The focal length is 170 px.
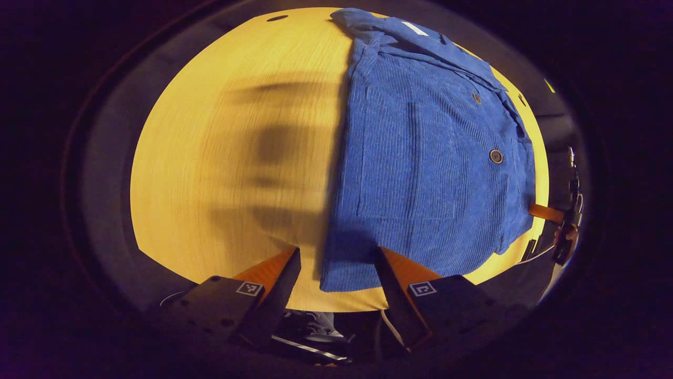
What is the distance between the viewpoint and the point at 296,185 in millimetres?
142

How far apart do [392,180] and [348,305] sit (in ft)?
0.513

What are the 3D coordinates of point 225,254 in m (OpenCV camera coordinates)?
(-0.116, 0.071, 0.136)

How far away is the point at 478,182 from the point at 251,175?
0.841ft

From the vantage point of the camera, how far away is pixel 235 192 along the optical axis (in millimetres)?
138

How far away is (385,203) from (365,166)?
4.0 centimetres

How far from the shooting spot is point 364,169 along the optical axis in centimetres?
14.0

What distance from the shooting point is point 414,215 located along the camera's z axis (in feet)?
0.479

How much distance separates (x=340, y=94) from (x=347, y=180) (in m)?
0.100

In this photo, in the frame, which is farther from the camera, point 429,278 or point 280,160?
point 280,160

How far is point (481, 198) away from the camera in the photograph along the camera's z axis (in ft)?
0.511

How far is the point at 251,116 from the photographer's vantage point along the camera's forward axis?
0.443 feet

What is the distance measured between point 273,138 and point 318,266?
14.1 cm

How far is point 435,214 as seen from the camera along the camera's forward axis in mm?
148

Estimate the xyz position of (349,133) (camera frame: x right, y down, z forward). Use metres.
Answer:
(0.011, -0.059, 0.136)

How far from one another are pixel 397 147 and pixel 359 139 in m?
0.036

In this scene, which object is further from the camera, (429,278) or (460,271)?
(460,271)

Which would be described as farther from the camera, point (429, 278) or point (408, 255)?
point (408, 255)

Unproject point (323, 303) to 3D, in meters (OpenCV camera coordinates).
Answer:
(-0.015, 0.133, 0.146)

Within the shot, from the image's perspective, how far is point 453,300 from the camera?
52mm

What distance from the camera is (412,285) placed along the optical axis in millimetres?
74
